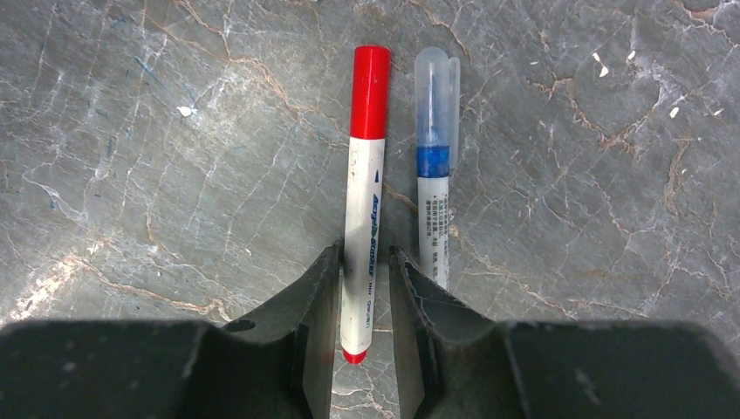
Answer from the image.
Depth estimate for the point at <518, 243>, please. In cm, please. The camera is 15.2 centimeters from the point at <518, 243>.
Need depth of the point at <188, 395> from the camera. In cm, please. 3.1 centimeters or so.
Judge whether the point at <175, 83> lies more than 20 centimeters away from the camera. no
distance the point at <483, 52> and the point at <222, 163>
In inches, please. About 4.1 inches.
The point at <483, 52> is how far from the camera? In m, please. Close to 0.132 meters.
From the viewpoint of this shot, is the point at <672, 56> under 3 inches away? no
